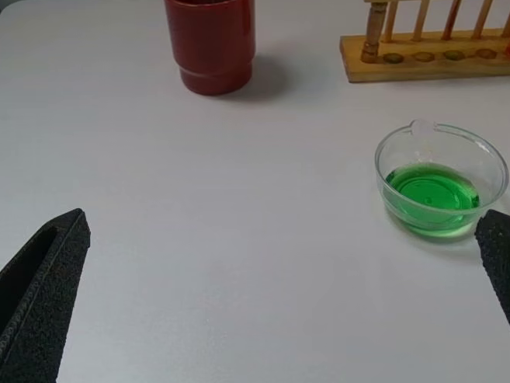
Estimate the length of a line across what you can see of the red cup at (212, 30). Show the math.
Real span ≈ 7.4 cm
Edges: (169, 30), (254, 31)
Span in pixels = √((254 − 169)² + (31 − 30)²) = 85 px
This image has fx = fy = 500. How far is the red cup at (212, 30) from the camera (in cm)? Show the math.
Depth = focal length × real span / span in pixels = 500 × 7.4 / 85 = 43.5 cm
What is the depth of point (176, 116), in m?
0.46
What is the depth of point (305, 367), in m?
0.30
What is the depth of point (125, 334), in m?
0.32
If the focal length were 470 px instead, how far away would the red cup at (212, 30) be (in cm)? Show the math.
Depth = focal length × real span / span in pixels = 470 × 7.4 / 85 = 40.9 cm
